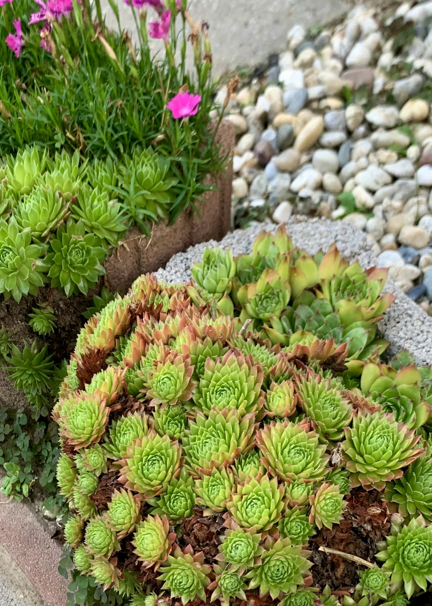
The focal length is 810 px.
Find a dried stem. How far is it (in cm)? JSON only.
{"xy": [347, 556], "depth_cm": 51.1}
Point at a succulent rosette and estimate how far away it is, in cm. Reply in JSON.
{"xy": [378, 449], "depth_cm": 51.8}
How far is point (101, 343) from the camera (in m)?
0.60
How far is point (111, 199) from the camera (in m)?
0.72
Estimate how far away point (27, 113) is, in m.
0.75
